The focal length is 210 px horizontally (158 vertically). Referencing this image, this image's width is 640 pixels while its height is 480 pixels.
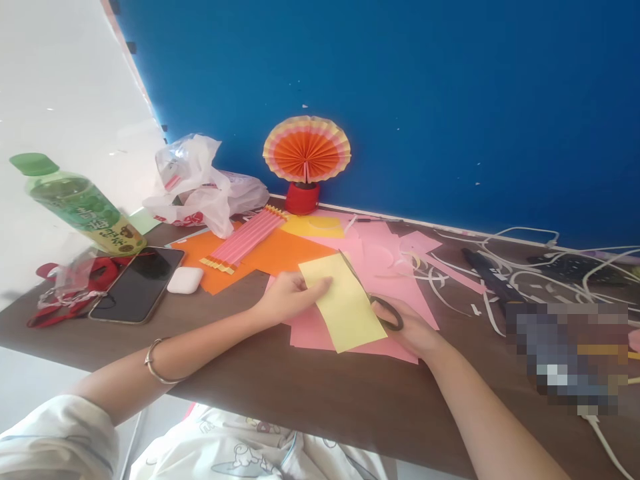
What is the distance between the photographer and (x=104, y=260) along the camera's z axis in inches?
11.25

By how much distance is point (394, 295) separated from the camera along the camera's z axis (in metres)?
0.383

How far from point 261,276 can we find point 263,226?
0.449 feet

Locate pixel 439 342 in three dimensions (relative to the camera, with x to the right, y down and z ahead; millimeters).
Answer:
(133, 156, 271)

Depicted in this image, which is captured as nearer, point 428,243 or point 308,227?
point 308,227

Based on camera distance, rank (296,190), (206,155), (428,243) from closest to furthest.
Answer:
(206,155)
(296,190)
(428,243)

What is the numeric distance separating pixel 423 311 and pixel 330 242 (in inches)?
8.41

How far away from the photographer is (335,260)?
29.6 centimetres

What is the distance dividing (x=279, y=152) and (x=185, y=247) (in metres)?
0.277

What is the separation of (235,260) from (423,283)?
0.339 m

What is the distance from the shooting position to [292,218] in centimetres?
46.7

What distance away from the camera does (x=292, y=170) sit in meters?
0.388

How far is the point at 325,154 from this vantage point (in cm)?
35.7

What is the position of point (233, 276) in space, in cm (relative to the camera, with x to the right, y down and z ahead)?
(-14.4, 8.2, 33.7)

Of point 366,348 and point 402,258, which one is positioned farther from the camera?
point 402,258

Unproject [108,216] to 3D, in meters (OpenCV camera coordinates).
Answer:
(-0.292, -0.043, 0.249)

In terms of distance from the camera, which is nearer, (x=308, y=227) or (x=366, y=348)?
(x=366, y=348)

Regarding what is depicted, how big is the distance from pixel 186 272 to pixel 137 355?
5.82 inches

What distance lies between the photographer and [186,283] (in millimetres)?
296

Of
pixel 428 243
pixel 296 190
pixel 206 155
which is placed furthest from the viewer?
pixel 428 243

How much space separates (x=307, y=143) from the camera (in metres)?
0.335

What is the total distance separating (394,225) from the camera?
0.528 meters

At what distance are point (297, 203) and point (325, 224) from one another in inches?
3.40
